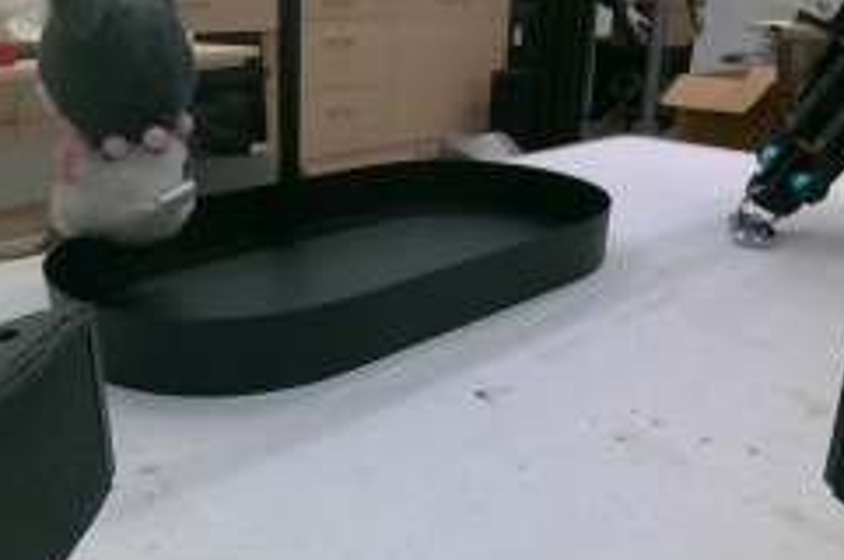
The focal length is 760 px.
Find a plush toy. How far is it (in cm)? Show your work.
Pixel: (117, 68)
Opposite edges: (39, 79), (193, 72)
Size in the image = sqrt((193 - 39)^2 + (79 - 72)^2) = 154 px
Real size: about 5.9 cm
Depth = focal length * real size / size in the image = 760 * 5.9 / 154 = 29.1 cm
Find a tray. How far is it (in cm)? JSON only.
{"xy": [323, 271], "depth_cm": 37.7}
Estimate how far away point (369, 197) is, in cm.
46.0
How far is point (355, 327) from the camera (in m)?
0.274
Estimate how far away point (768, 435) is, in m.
0.242
